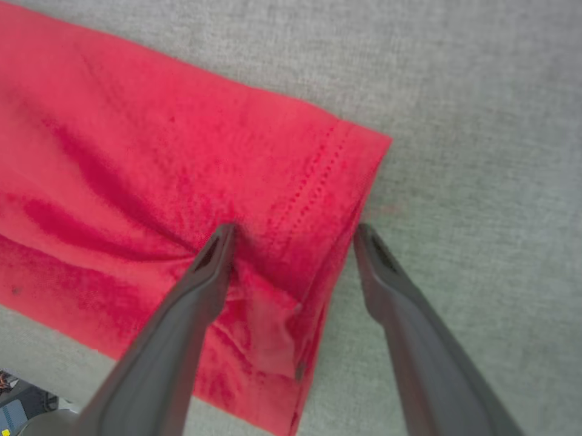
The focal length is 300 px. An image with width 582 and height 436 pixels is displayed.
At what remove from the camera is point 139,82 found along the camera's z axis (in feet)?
0.370

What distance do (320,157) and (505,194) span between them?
64mm

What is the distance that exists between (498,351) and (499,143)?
0.244ft

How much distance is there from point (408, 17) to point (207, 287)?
107 millimetres

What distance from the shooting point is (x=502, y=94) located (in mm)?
95

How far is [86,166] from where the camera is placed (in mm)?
121

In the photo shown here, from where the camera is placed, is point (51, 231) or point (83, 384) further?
point (83, 384)

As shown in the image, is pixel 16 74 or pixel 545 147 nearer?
pixel 545 147

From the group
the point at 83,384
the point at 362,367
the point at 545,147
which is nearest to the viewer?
the point at 545,147

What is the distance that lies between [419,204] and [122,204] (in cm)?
11.5

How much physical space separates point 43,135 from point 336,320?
0.143 metres

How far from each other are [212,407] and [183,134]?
0.395 feet

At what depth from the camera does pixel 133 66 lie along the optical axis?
11.2 cm

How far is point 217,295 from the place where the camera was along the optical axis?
0.085 m

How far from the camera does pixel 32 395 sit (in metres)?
0.439

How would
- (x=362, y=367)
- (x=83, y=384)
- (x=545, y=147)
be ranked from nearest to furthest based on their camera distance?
(x=545, y=147)
(x=362, y=367)
(x=83, y=384)

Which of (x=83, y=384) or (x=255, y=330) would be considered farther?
(x=83, y=384)

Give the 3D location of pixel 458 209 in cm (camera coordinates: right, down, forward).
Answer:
(5.7, -0.3, 10.1)

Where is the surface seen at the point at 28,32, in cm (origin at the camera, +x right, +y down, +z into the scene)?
(-11.1, -7.9, 11.8)

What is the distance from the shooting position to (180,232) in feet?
0.387

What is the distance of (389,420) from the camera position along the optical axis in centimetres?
11.9

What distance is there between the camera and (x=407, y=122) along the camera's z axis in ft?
0.328

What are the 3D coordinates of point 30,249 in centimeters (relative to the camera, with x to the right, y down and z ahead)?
(-12.7, 1.5, 14.0)
